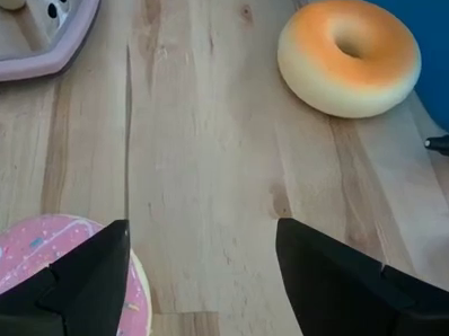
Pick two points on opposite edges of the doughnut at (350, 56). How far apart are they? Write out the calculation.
Real size ≈ 8.0 cm
Edge pixels: (278, 58), (420, 58)
Size in the image = 420 − 278 = 142 px
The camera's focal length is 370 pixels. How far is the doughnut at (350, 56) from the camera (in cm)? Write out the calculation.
Depth = focal length × real size ÷ size in the image = 370 × 8.0 ÷ 142 = 20.8 cm
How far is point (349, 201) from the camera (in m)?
0.20
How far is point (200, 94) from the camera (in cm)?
22.8
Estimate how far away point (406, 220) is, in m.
0.20
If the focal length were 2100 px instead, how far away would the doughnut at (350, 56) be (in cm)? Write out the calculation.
Depth = focal length × real size ÷ size in the image = 2100 × 8.0 ÷ 142 = 118.3 cm
